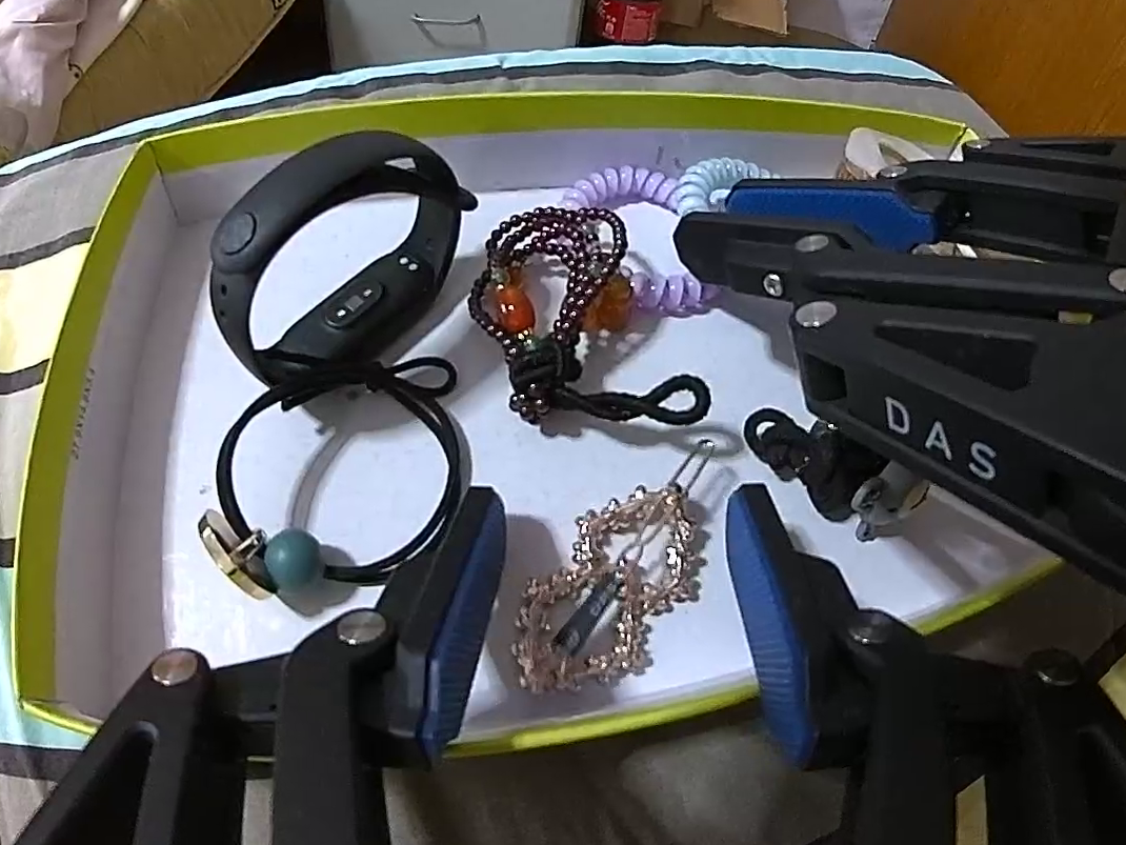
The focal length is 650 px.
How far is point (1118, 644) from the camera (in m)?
0.129
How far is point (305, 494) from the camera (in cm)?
12.5
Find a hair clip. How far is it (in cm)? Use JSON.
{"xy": [555, 659], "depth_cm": 11.3}
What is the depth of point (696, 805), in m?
0.102
